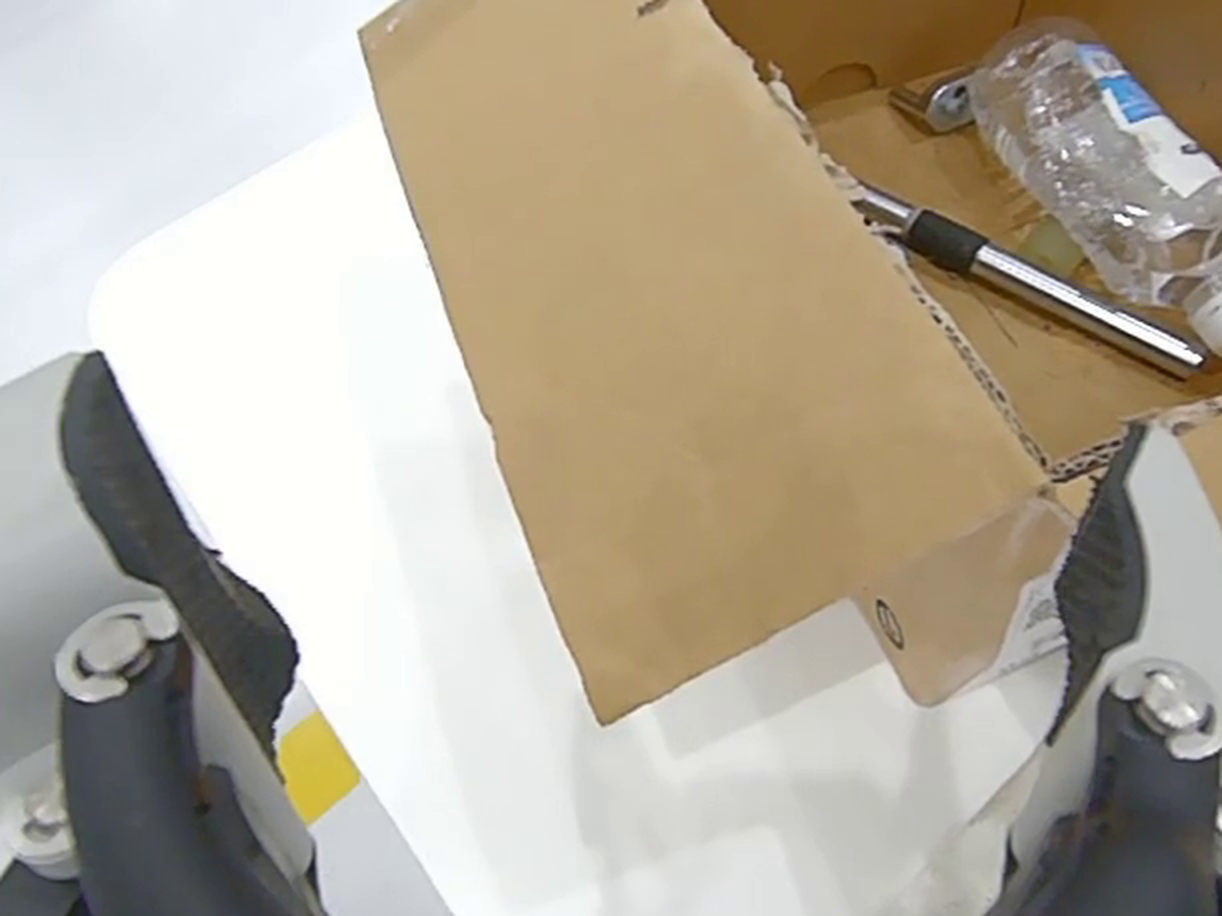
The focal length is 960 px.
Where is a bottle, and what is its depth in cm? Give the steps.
Pixel: (1067, 123)
Edges: (1074, 240), (1190, 142)
Apparent span = √((1190 − 1074)² + (240 − 142)²) = 152 px
Physical span ≈ 6.3 cm
Distance from the camera = focal length × physical span ÷ apparent span = 960 × 6.3 ÷ 152 = 39.8 cm
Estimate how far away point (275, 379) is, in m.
0.440
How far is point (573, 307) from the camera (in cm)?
27.4
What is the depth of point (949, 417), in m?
0.222
